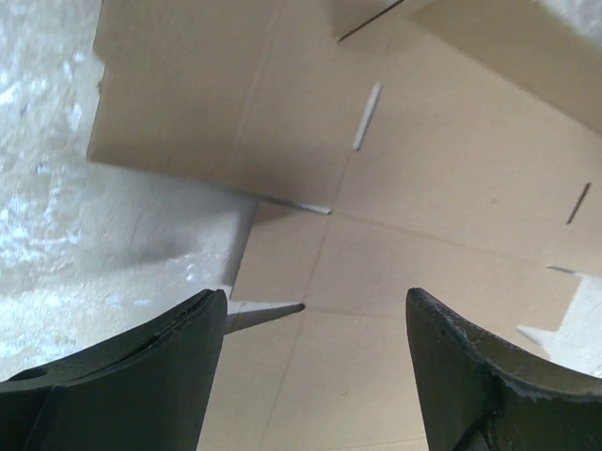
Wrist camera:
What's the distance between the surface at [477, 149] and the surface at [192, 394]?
0.176 m
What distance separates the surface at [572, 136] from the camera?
0.231 m from the camera.
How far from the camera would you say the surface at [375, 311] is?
0.220 m.
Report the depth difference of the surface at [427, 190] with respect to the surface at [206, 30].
That's about 0.057 m.
